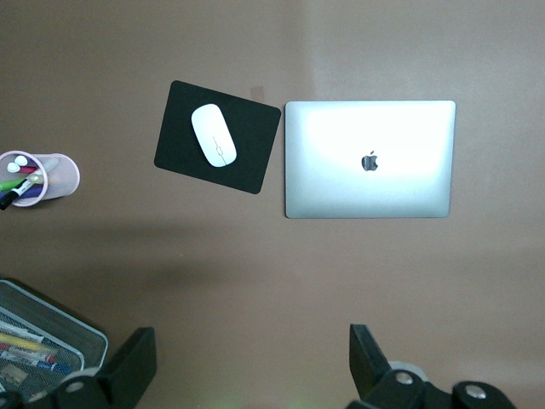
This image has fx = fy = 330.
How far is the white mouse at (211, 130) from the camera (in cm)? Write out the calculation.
Actual size ≈ 11.0 cm
Edges: (202, 107), (225, 165)
Apparent size = √((225 − 202)² + (165 − 107)²) = 62 px
Distance from the camera = focal length × actual size ÷ apparent size = 330 × 11.0 ÷ 62 = 58.5 cm
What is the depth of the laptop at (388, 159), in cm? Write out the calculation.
Actual size ≈ 30.1 cm
Edges: (285, 159), (451, 159)
Apparent size = 451 − 285 = 166 px
Distance from the camera = focal length × actual size ÷ apparent size = 330 × 30.1 ÷ 166 = 59.8 cm
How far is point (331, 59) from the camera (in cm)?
57.9
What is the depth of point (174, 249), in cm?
63.5
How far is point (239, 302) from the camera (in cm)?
64.7
